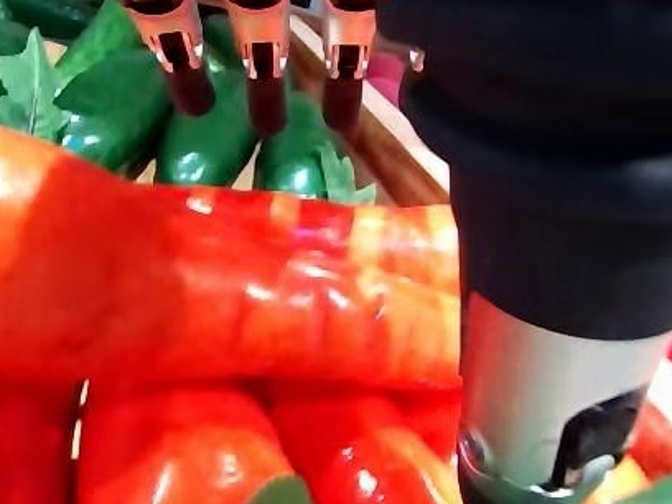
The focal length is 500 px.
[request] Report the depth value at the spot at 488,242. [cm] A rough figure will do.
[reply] 7 centimetres.
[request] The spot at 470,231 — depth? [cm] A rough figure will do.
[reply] 7 centimetres.
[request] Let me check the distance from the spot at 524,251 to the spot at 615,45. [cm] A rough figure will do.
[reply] 3 centimetres.
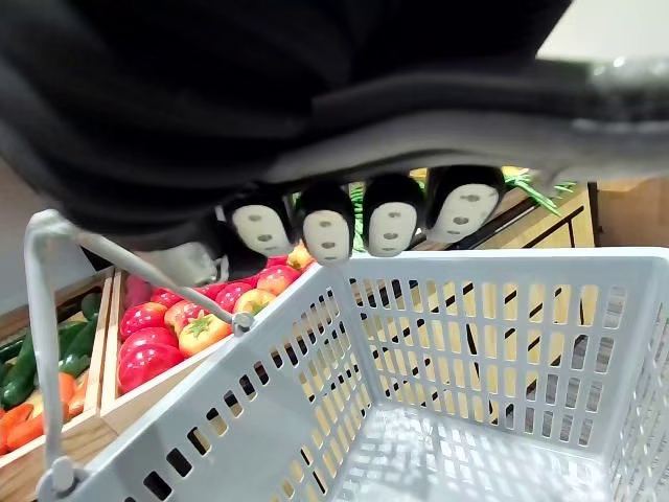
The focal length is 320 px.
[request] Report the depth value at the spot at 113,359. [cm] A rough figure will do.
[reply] 46 centimetres.
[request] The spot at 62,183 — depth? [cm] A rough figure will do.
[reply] 6 centimetres.
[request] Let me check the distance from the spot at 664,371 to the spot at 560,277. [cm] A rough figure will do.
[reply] 8 centimetres.
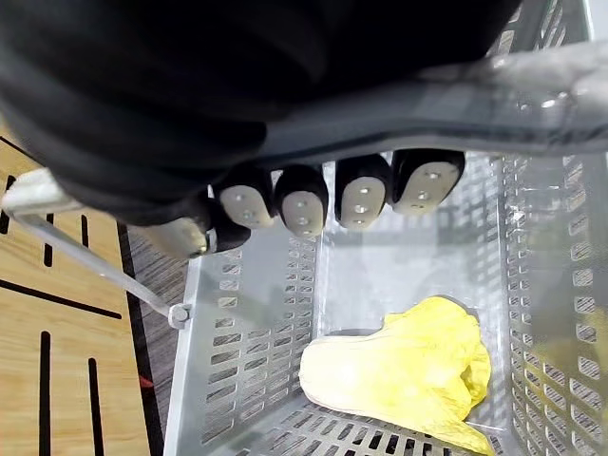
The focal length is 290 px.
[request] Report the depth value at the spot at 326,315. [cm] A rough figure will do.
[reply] 35 centimetres.
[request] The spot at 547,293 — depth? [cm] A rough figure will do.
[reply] 17 centimetres.
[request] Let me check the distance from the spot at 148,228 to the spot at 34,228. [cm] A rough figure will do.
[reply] 7 centimetres.
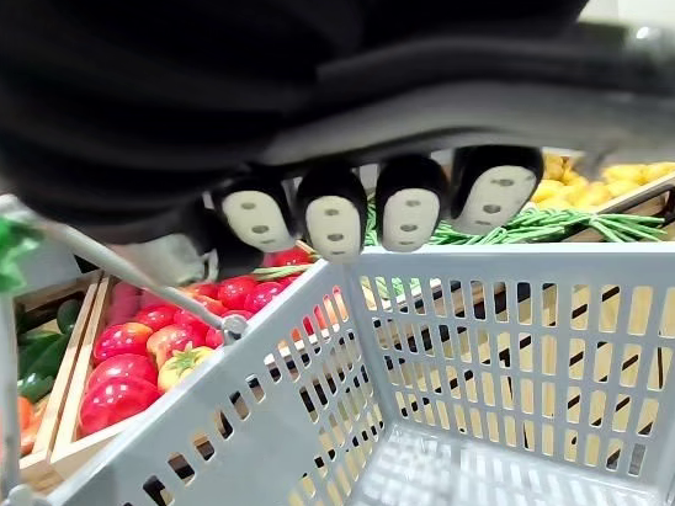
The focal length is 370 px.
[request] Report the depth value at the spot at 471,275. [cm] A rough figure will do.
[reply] 26 centimetres.
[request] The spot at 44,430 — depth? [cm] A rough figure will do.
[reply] 37 centimetres.
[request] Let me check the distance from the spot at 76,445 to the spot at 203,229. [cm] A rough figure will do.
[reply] 39 centimetres.
